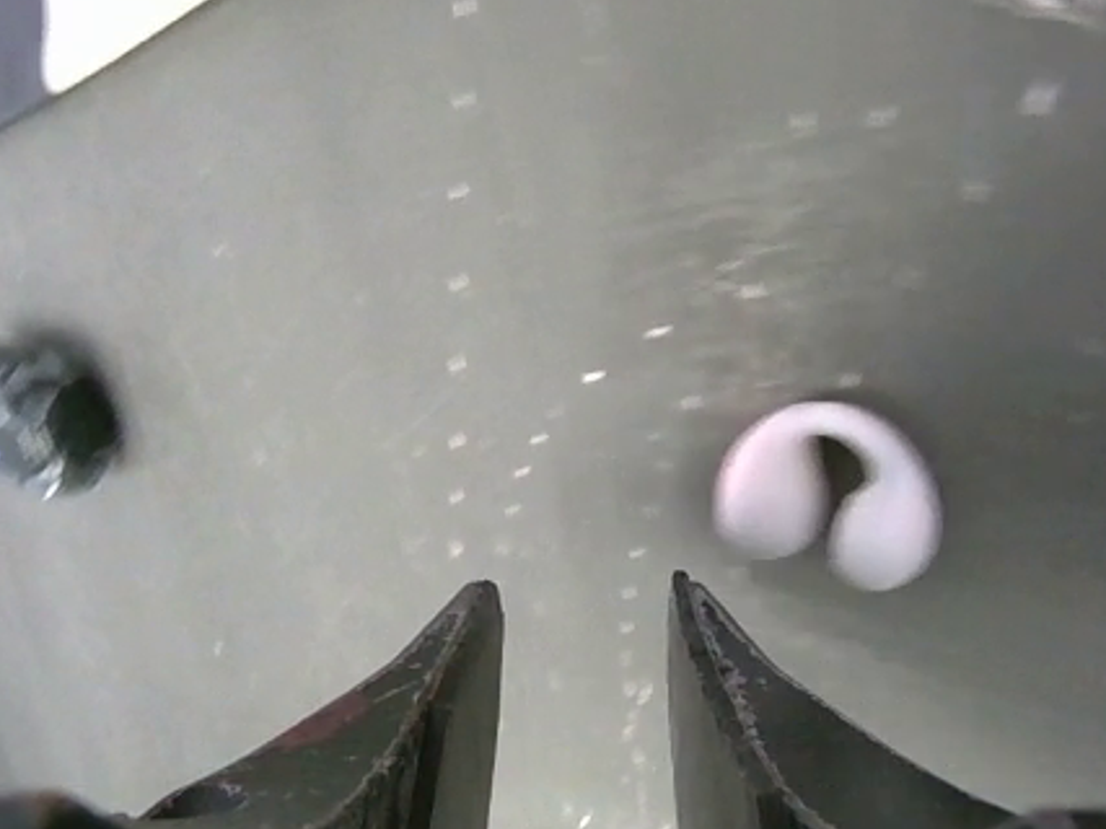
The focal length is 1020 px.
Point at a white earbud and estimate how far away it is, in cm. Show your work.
Pixel: (770, 483)
Edges: (724, 460), (941, 521)
Span in the image = sqrt((941 - 724)^2 + (521 - 460)^2) = 225 px
Physical span ≈ 3.1 cm
Distance = focal length * physical span / span in the image = 1020 * 3.1 / 225 = 14.1 cm
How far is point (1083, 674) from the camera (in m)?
0.13
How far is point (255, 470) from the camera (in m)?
0.24
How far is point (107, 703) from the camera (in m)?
0.36
